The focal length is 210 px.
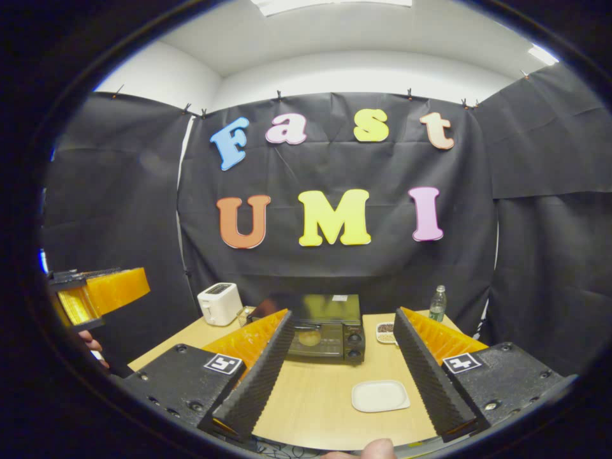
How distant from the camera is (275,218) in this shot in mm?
1014

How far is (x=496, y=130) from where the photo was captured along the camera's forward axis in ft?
2.163

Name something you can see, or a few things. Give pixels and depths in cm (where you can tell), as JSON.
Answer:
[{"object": "electric oven", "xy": [326, 327], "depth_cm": 47.9}, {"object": "bottle", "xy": [437, 304], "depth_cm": 56.2}, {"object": "worktop", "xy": [322, 394]}]

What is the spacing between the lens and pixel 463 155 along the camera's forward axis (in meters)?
0.849

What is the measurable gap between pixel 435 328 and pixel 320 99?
1354mm

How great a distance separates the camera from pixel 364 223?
0.958 metres

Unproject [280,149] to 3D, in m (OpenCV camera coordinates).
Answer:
(-0.156, -0.492, 1.036)

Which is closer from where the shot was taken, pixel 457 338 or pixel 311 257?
pixel 457 338

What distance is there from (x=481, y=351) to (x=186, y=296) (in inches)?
48.64

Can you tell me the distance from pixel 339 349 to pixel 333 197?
0.764m

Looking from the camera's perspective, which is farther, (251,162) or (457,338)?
(251,162)

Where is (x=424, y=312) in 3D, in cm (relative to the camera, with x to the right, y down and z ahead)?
(52.4, 43.2, 74.1)

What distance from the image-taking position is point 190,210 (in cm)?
95.6

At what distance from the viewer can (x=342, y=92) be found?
39.55 inches

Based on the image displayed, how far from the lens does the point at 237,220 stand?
1026 millimetres

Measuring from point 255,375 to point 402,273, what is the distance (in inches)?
38.38

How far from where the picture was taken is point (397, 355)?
49.0cm
